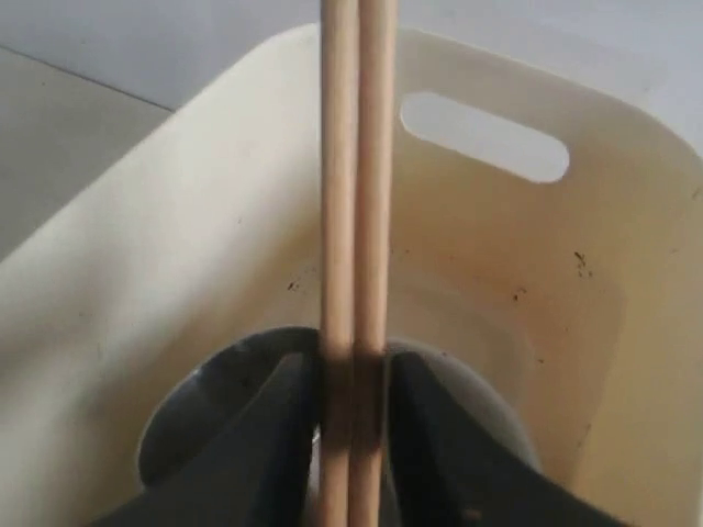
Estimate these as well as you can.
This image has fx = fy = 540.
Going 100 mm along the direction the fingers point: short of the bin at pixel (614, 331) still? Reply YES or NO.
NO.
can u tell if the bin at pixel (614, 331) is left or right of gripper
Right.
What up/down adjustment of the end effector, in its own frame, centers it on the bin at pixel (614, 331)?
Down 34 mm.
